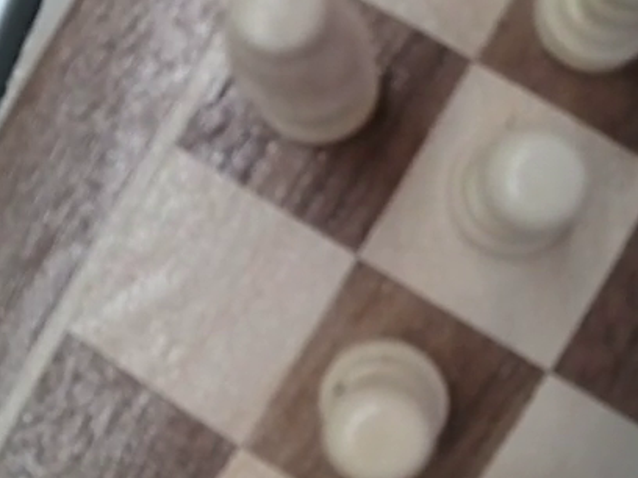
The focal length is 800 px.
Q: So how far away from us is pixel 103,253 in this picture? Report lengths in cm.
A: 11.0 cm
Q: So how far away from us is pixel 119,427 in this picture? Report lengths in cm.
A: 11.0 cm
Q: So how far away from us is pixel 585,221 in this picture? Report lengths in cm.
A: 10.3 cm
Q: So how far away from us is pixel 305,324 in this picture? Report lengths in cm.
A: 10.7 cm
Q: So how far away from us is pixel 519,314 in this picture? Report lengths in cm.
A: 10.4 cm
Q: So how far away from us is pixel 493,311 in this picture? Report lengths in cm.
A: 10.5 cm
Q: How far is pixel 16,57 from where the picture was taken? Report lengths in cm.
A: 14.1 cm
